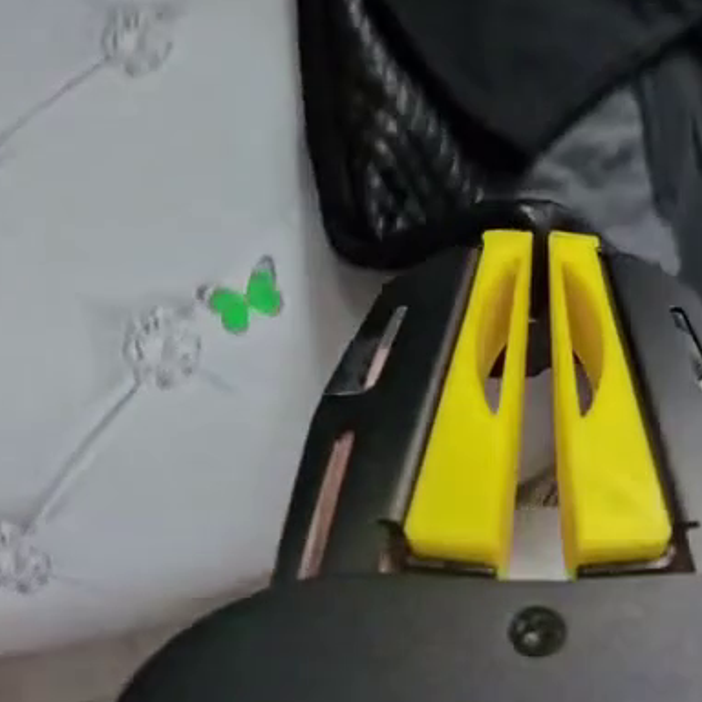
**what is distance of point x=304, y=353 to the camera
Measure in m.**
0.291 m

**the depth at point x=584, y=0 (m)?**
0.324 m

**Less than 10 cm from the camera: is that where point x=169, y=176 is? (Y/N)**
N

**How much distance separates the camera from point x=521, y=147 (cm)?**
31.4 cm

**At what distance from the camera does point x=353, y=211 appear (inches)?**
11.2 in

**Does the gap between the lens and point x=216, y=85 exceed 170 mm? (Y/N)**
Y

